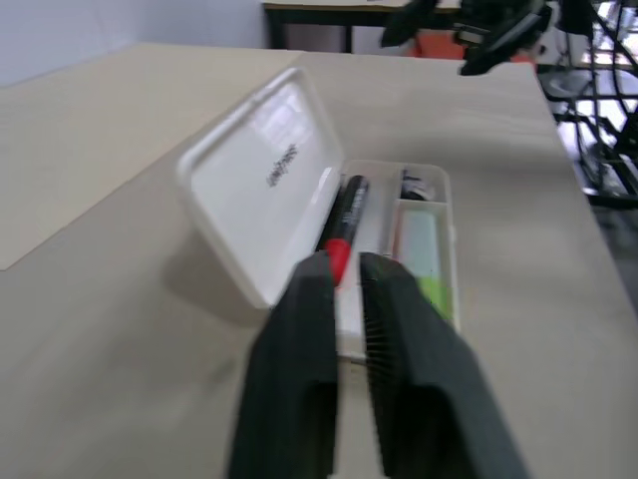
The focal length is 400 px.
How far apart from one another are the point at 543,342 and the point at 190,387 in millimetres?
183

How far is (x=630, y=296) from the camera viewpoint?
0.231 m

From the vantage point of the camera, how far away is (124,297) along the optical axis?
23.8 centimetres

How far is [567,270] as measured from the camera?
25.0 centimetres

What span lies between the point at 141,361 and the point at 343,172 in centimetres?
21.1

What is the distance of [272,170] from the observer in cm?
23.4

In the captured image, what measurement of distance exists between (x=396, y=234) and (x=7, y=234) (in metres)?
0.292

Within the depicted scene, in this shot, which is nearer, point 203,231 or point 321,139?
point 203,231

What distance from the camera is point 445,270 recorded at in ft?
0.813

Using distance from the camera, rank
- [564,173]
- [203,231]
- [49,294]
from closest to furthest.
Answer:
1. [203,231]
2. [49,294]
3. [564,173]

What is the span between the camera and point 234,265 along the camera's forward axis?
0.189 meters

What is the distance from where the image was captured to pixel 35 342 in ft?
0.700

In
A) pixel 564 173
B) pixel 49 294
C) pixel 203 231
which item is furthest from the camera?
pixel 564 173

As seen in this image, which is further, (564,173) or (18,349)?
(564,173)

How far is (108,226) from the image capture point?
302mm

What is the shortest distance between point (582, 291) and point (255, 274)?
0.641ft

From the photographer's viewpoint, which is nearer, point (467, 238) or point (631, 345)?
point (631, 345)

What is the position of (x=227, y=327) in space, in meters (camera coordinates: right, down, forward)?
(-0.051, 0.049, 0.220)

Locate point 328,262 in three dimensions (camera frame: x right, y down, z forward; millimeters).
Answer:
(2, 5, 92)

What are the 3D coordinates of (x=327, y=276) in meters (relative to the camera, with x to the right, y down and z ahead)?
(0.002, 0.007, 0.083)

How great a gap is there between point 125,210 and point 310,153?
16.1cm

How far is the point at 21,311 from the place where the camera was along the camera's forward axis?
232mm

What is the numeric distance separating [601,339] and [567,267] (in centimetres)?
5.9
